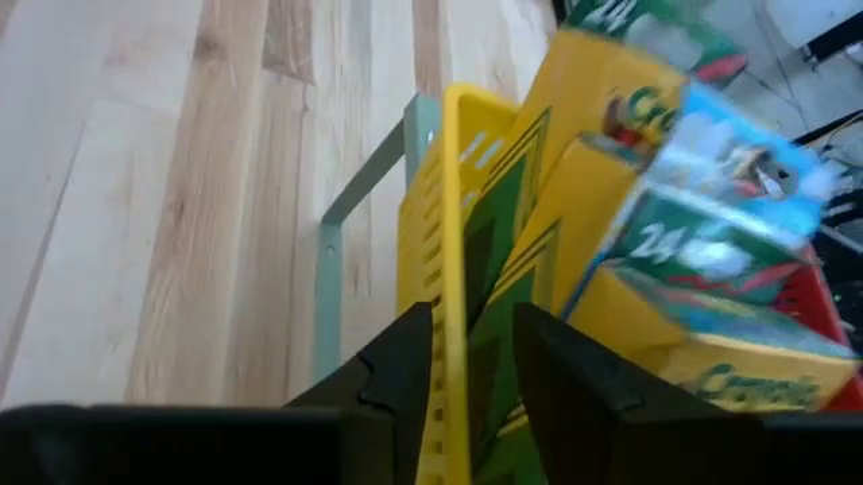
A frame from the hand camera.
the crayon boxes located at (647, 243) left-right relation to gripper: right
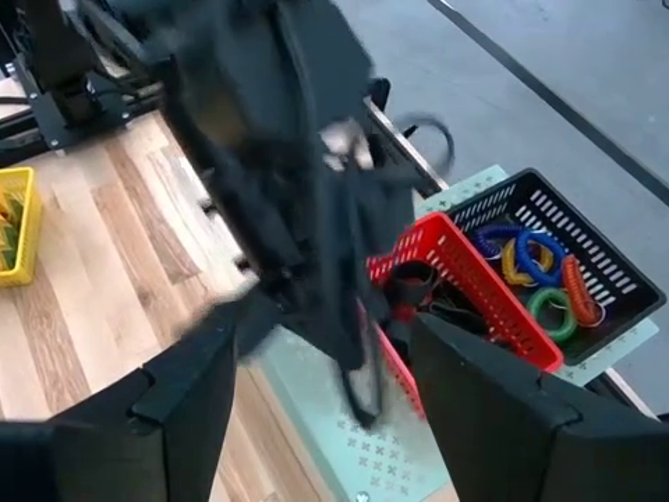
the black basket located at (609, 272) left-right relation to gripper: right
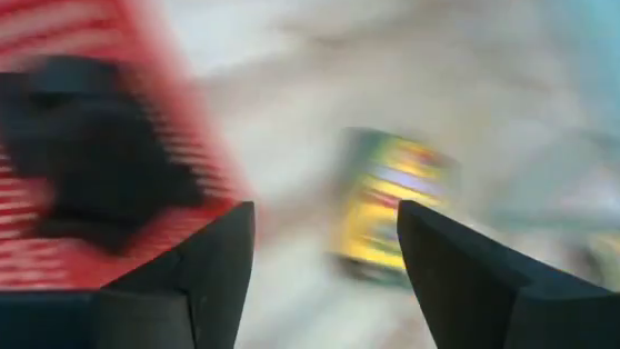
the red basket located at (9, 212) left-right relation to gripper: left
